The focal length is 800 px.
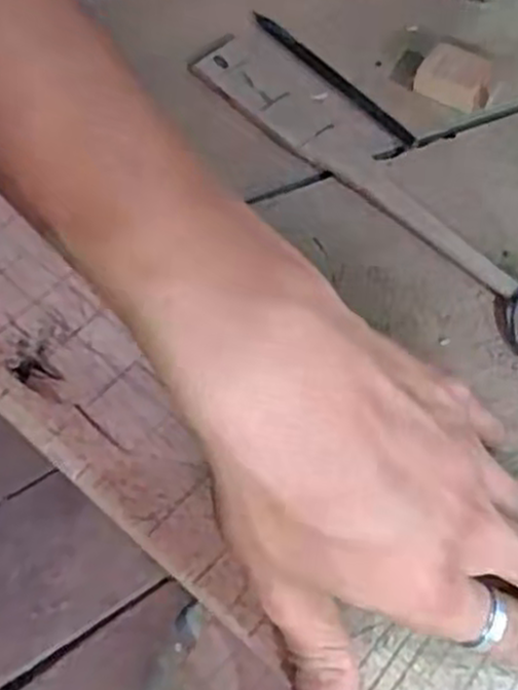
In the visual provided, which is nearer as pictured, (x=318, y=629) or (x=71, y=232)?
(x=71, y=232)

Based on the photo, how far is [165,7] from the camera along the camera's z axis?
506 mm

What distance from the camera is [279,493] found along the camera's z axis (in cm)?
23.4

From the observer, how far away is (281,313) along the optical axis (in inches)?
8.96

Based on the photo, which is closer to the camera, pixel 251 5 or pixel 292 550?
pixel 292 550

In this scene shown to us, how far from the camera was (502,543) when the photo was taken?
0.266m

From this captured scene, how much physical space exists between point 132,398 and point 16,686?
2.536 ft

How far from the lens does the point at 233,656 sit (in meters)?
0.320

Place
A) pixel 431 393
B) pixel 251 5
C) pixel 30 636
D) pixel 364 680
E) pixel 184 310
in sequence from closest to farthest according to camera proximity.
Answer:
pixel 184 310 < pixel 431 393 < pixel 364 680 < pixel 251 5 < pixel 30 636

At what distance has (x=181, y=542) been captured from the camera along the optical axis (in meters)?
0.319

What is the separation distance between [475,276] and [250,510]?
21.2 cm

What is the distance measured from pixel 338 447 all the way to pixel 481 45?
1.104ft

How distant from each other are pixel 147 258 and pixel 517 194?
276 mm

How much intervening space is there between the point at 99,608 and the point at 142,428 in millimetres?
744

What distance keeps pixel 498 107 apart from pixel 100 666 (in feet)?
2.647

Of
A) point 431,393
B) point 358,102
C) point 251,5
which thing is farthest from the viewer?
point 251,5

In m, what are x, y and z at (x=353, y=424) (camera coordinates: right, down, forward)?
(0.028, 0.022, 0.235)

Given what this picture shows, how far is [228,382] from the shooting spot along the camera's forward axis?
0.224m

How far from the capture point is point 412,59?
47.1 cm

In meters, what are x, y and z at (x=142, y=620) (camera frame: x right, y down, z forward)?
(-0.129, 0.310, 1.006)

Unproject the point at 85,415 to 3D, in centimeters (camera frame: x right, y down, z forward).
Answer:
(-6.9, 2.6, 34.2)

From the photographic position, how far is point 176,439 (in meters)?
0.335

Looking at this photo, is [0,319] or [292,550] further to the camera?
[0,319]
